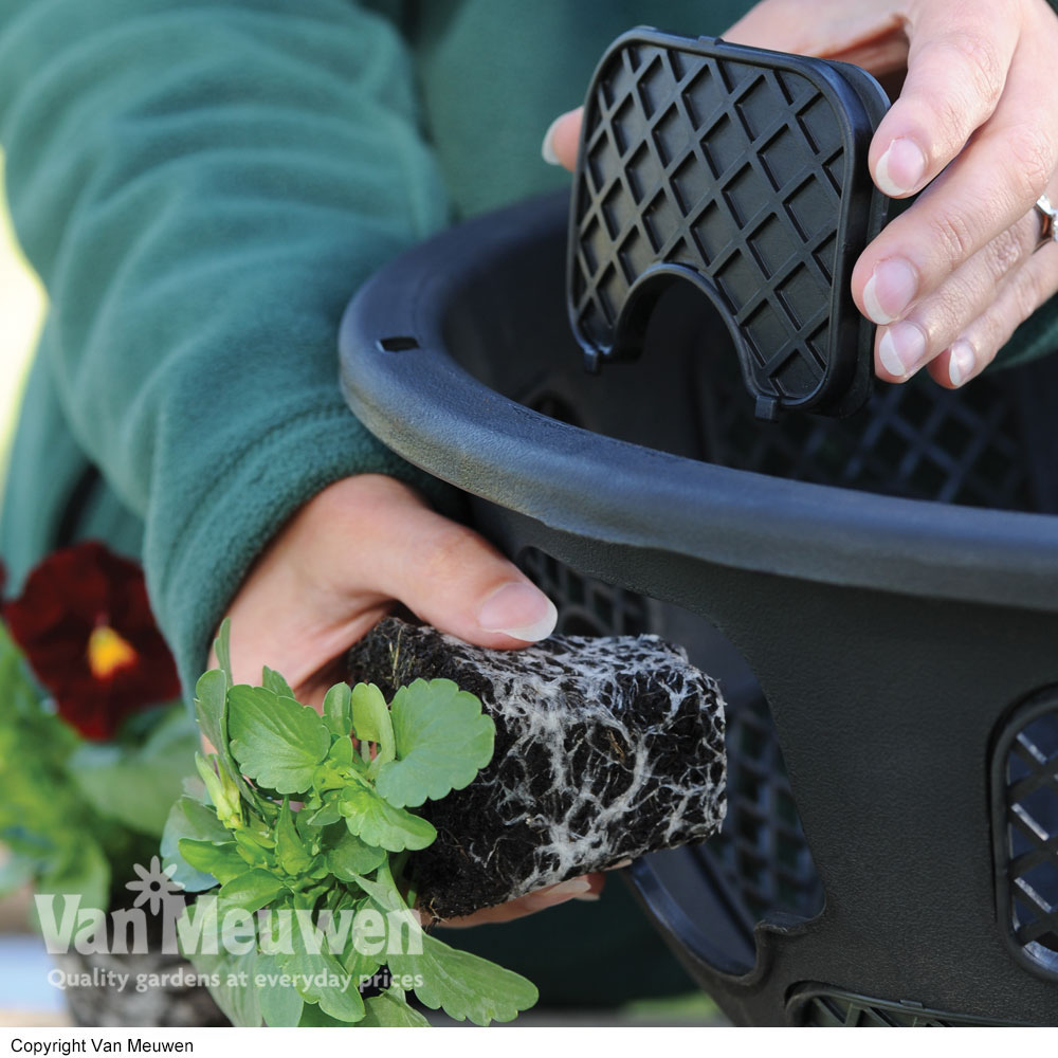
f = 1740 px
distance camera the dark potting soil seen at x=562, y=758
15.1 in
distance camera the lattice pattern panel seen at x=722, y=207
16.2 in
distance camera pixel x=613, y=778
15.3 in
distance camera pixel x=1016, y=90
16.4 in
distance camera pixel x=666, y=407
23.0 in
